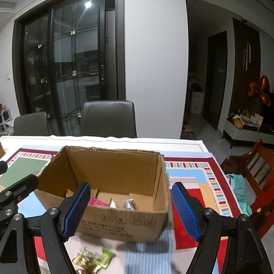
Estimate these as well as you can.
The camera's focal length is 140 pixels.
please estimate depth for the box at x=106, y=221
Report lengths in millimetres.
Roughly 175 millimetres.
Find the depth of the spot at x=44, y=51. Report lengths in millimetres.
It's roughly 1128 millimetres from the lens.
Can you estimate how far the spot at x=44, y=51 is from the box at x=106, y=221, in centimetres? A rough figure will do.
~187 centimetres
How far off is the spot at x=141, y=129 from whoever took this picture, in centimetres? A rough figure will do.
143 centimetres, roughly.
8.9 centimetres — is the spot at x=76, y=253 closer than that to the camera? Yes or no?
No
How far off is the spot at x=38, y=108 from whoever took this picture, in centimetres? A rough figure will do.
Around 153 centimetres.
